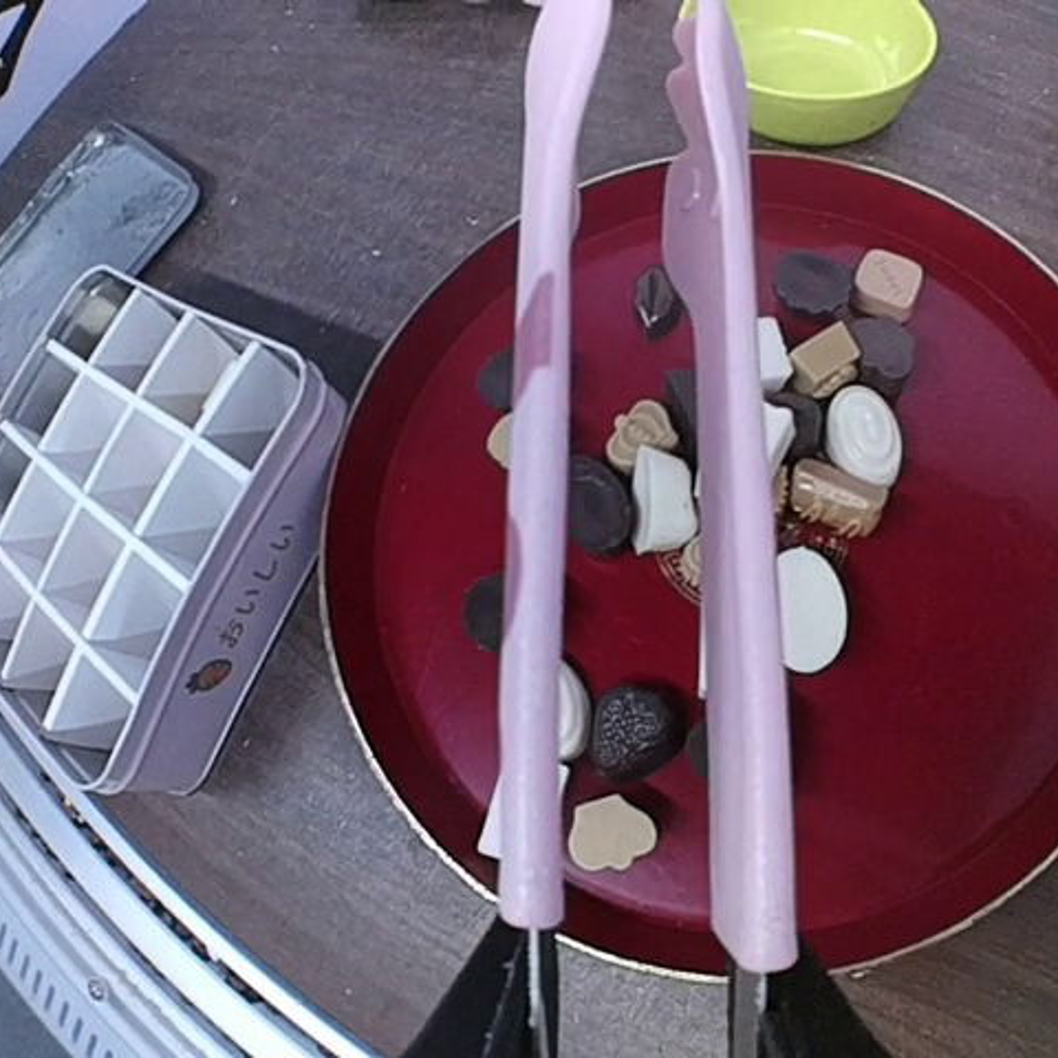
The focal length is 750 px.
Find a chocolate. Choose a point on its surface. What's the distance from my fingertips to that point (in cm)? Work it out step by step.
Where the fingertips would meet: at (642, 923), depth ≈ 9.2 cm
Chocolate: at (635, 732), depth ≈ 22.6 cm
Forward = object depth - fingertip depth = 22.6 - 9.2 = 13.4 cm
Right of the fingertips ≈ 0.0 cm
Down from the fingertips ≈ 1.0 cm
Straight-line distance = √(forward² + right² + down²) = √(13.4² + 0.0² + 1.0²) = 13.4 cm
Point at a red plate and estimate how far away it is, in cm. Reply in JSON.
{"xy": [975, 721], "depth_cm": 22.8}
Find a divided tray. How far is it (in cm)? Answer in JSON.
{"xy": [175, 501], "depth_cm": 24.8}
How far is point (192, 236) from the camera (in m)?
0.351
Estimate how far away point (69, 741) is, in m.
0.229
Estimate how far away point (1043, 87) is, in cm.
30.7
